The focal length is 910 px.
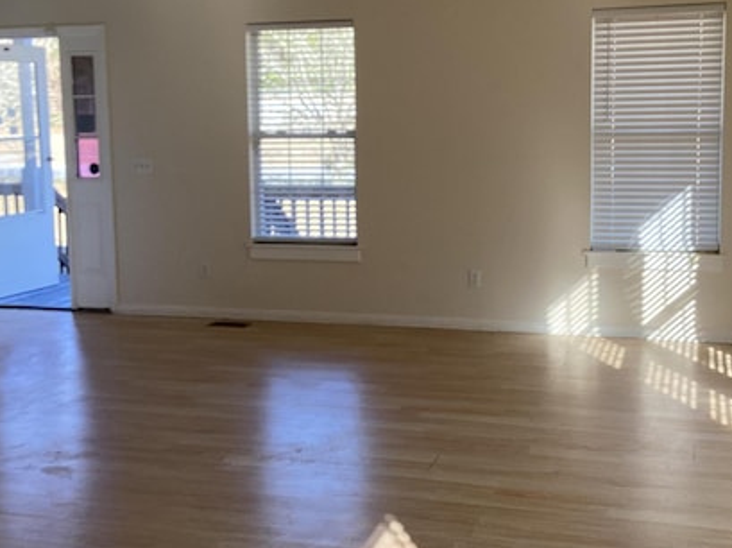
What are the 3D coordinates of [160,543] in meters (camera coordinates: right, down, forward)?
(-0.74, 0.97, 3.38)

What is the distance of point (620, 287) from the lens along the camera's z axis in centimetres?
621

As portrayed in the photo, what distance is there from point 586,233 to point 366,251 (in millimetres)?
1596

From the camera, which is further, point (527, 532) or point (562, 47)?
point (562, 47)

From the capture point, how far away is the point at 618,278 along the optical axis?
6.20 m

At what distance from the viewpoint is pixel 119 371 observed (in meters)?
5.71

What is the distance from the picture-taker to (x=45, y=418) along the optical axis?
4.85 metres

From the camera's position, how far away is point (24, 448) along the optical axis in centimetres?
440

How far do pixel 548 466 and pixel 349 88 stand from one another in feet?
11.7

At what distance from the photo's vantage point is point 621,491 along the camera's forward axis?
12.2 ft

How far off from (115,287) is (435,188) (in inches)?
108

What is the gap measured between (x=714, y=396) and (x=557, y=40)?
2.59 meters

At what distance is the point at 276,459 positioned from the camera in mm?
4174

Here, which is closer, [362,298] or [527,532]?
[527,532]

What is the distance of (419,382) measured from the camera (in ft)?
17.5

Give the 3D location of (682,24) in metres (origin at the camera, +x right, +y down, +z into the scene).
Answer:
(2.08, -1.64, 5.88)

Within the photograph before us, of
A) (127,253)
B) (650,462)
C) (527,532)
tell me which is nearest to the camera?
(527,532)

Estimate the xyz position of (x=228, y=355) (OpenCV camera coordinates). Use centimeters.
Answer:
(-90, 53, 603)

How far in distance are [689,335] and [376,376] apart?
7.33 feet

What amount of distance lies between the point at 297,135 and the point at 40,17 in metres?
2.27

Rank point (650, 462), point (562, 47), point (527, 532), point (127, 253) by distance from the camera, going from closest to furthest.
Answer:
point (527, 532) → point (650, 462) → point (562, 47) → point (127, 253)

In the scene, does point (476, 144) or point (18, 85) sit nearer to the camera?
point (476, 144)

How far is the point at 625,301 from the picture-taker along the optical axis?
245 inches
